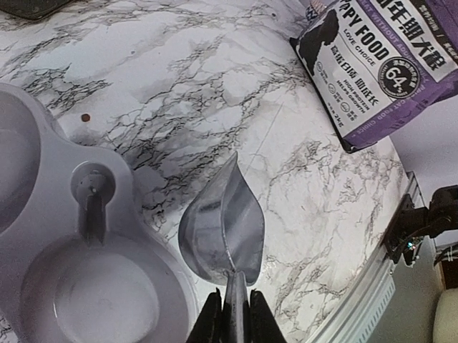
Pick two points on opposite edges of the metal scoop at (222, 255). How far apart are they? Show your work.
Real span ≈ 4.2 cm
Endpoints: (192, 269), (263, 238)
Span in the image = sqrt((263 - 192)^2 + (269 - 238)^2) = 77 px
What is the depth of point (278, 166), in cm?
30.3
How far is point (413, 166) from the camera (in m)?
0.559
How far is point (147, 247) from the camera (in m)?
0.162
